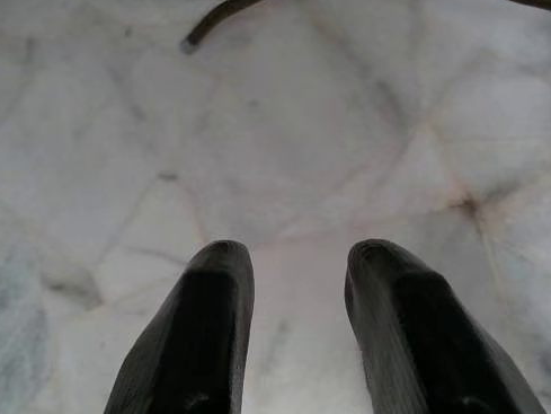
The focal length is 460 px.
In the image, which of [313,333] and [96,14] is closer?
[313,333]

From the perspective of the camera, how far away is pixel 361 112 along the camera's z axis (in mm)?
745

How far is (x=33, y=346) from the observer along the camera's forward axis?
2.533ft

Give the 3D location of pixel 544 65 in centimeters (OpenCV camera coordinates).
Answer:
(40.8, -21.3, 69.9)

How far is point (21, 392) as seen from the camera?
2.498ft

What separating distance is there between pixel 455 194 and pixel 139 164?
528 millimetres

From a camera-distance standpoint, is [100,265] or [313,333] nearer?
[313,333]

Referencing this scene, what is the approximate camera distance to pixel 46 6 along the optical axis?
0.875m

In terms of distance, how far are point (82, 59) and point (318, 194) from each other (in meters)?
0.516

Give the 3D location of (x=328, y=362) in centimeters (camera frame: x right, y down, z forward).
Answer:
(7.9, 23.1, 66.9)

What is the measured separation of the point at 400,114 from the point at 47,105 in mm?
637

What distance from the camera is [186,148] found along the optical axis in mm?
797

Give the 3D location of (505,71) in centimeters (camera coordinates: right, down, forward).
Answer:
(35.2, -20.7, 70.8)

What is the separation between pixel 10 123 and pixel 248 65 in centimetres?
46.4

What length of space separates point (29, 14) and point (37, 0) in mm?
30

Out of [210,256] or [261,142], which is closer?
[210,256]

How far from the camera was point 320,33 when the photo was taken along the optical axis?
810 mm

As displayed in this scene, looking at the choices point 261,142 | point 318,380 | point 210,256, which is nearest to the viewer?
point 210,256

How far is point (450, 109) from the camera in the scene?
0.710 m

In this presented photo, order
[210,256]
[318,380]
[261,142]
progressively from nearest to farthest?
1. [210,256]
2. [318,380]
3. [261,142]

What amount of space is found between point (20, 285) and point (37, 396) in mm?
194

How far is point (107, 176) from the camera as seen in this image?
0.812m

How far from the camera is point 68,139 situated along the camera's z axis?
2.737 feet
